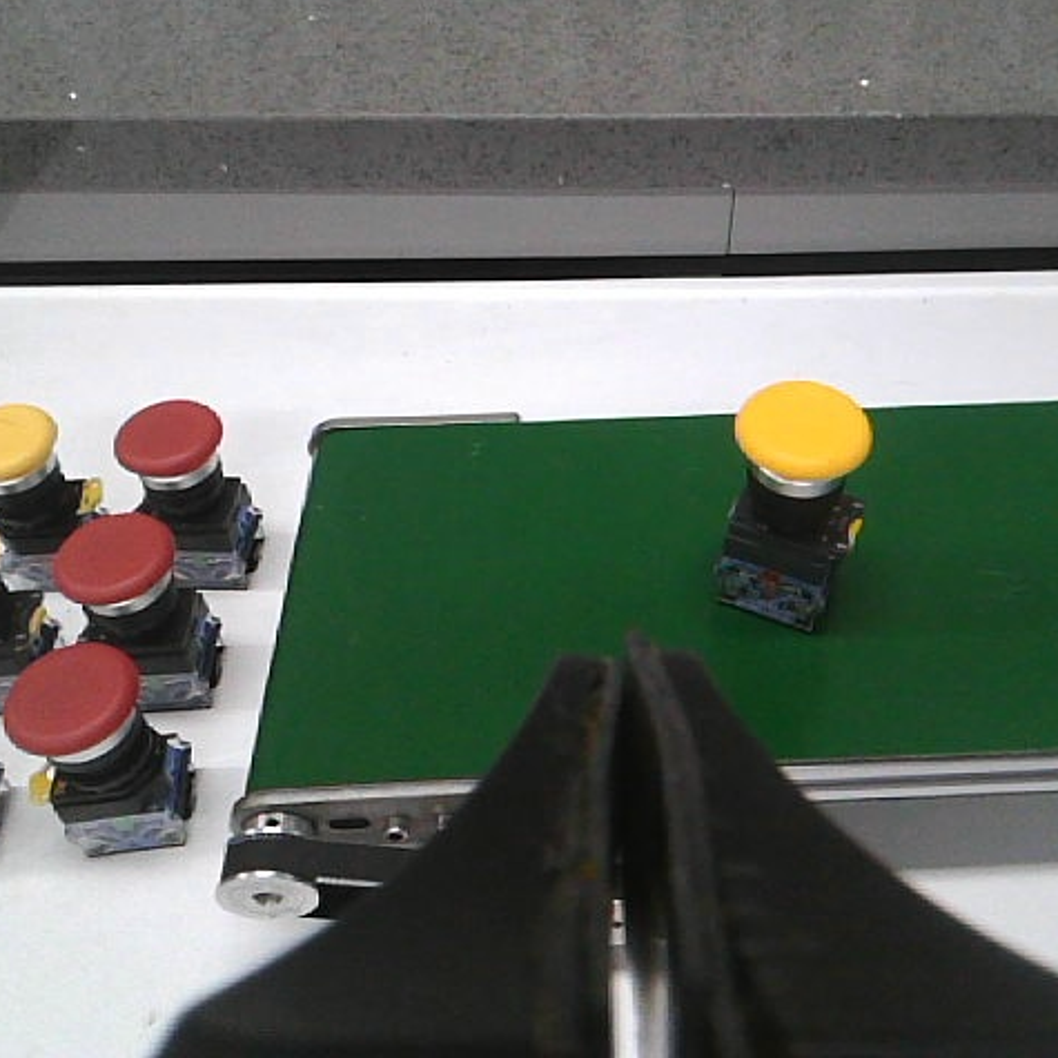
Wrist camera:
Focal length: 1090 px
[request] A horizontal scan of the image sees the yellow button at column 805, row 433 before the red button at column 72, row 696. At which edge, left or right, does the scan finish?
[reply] left
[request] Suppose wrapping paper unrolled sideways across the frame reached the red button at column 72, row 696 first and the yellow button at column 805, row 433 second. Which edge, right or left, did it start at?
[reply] left
